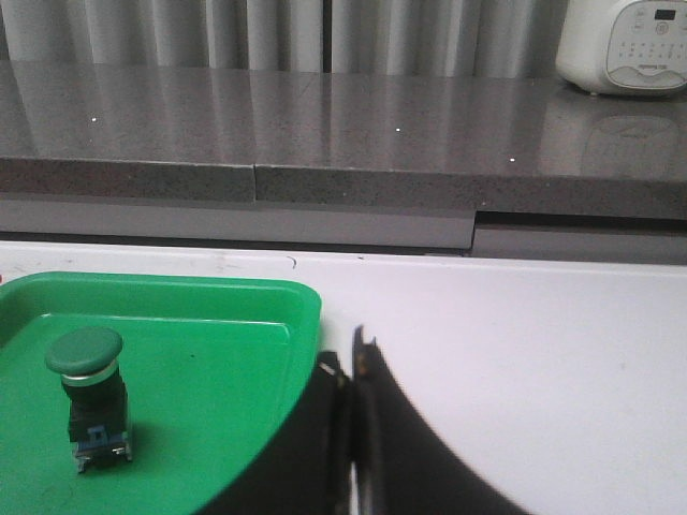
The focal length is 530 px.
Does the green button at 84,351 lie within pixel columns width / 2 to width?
No.

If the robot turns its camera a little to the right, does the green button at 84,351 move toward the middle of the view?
No.

